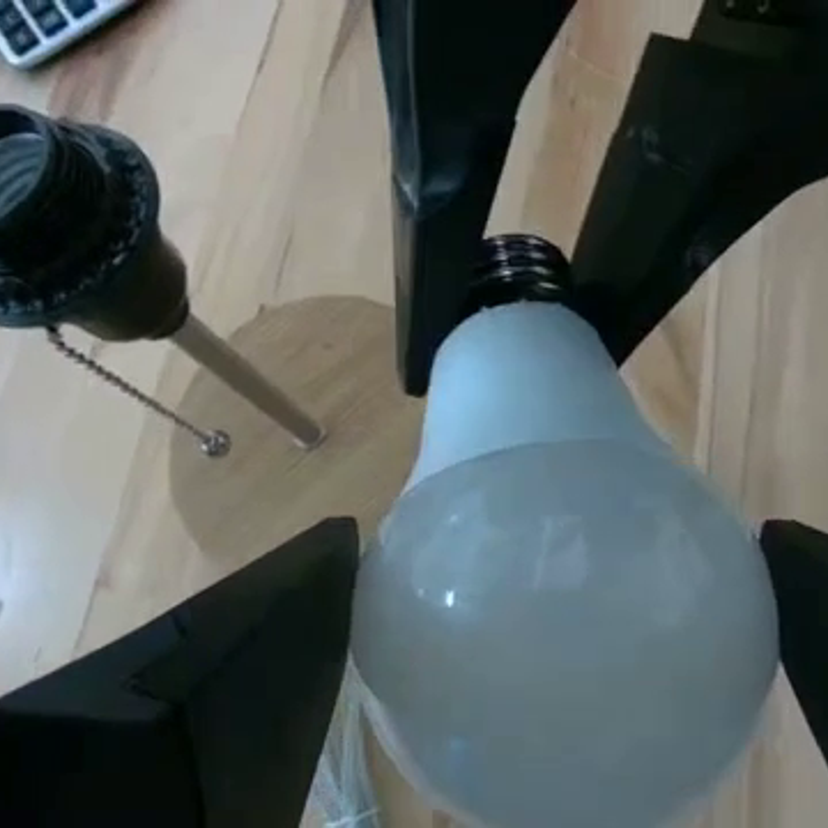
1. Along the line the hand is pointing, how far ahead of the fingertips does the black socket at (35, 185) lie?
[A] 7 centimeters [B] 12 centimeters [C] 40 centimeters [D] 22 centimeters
[A] 7 centimeters
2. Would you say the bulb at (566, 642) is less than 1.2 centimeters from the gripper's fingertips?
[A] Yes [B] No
[B] No
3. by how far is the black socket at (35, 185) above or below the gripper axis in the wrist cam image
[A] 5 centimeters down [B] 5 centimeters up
[B] 5 centimeters up
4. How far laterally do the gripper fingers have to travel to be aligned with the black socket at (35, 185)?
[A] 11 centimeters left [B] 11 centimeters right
[A] 11 centimeters left
